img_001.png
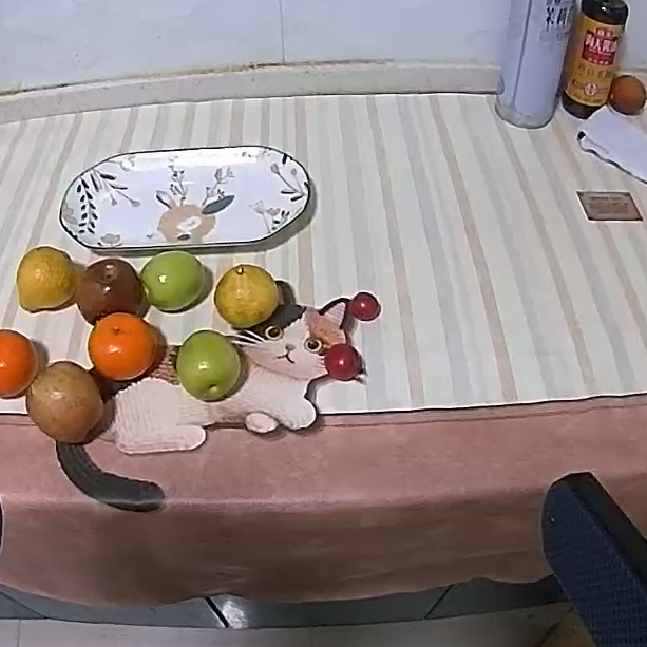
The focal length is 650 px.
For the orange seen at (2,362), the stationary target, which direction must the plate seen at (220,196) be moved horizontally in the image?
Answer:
Left.
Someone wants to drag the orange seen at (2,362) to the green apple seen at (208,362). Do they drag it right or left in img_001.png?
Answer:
Right.
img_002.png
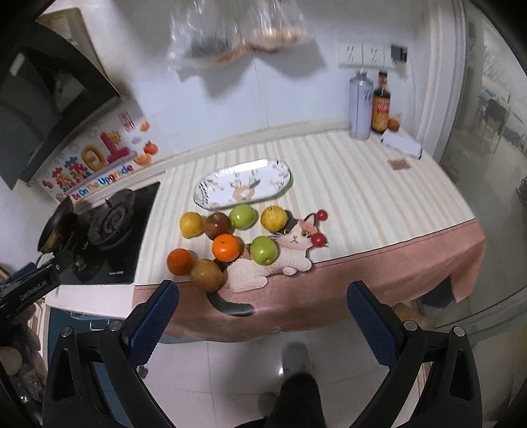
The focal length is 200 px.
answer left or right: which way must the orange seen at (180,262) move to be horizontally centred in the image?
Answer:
Right.
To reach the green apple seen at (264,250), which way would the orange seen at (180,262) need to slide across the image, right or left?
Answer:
Right.
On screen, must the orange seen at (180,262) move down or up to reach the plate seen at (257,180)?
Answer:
Up.
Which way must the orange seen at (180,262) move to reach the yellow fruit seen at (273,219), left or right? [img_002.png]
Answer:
Right.
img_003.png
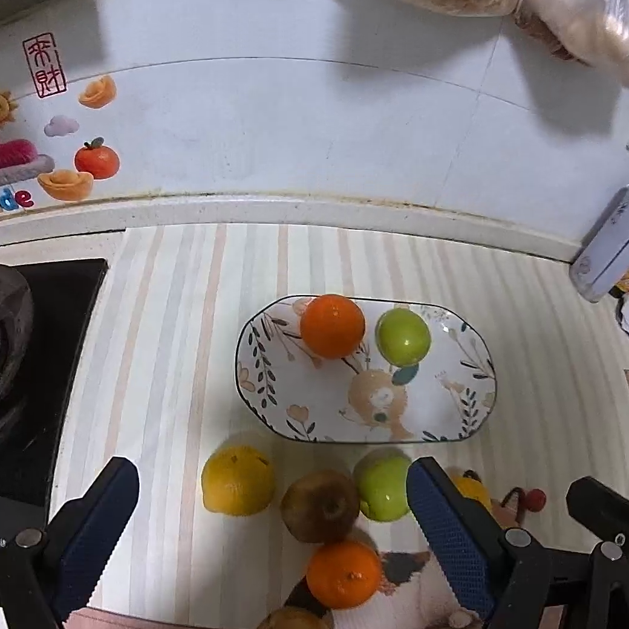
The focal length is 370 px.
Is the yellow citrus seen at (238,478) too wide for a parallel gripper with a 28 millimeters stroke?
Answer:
Yes.
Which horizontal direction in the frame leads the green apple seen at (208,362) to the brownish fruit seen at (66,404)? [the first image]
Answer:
Left.
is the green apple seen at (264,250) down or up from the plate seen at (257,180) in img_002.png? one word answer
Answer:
Down.
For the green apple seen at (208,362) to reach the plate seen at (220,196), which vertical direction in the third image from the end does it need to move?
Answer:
Up.
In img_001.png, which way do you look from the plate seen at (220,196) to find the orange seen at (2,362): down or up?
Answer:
Down.
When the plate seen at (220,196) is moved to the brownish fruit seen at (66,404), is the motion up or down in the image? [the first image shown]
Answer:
Down.
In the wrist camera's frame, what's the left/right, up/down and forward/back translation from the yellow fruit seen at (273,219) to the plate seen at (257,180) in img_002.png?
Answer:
39 millimeters to the left, 113 millimeters up and 138 millimeters forward.
